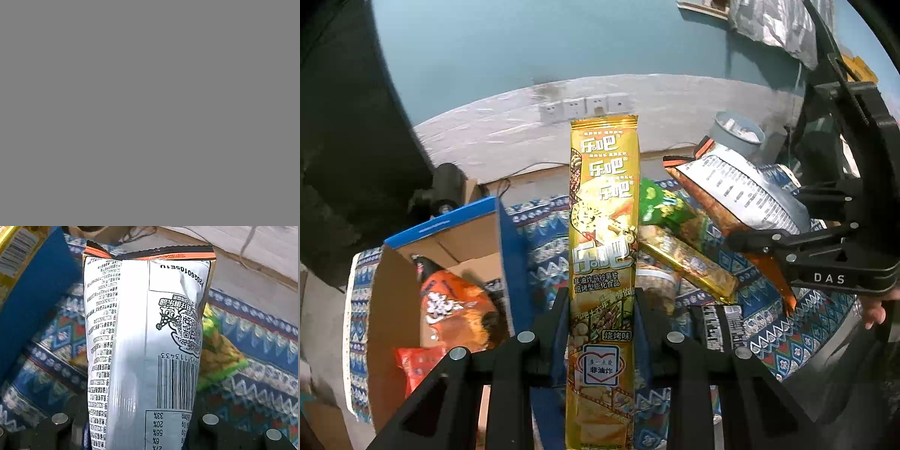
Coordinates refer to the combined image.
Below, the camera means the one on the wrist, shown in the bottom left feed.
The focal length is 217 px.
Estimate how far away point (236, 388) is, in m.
0.262
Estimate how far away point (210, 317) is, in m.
0.245
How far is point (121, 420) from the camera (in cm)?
6.9
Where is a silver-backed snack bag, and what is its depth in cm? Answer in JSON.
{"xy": [143, 364], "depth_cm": 7.5}
